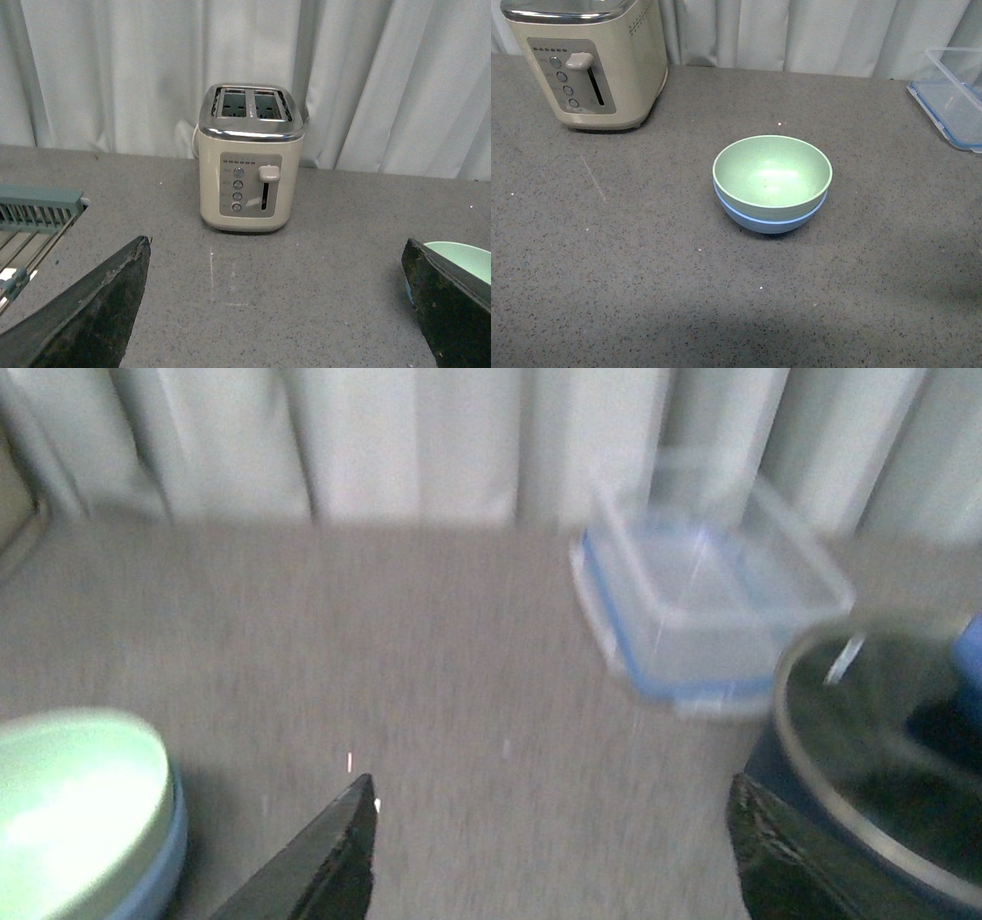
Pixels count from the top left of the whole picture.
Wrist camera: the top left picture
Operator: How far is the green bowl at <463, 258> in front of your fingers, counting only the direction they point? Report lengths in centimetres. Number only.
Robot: 22.3
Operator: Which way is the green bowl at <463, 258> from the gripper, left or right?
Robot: right
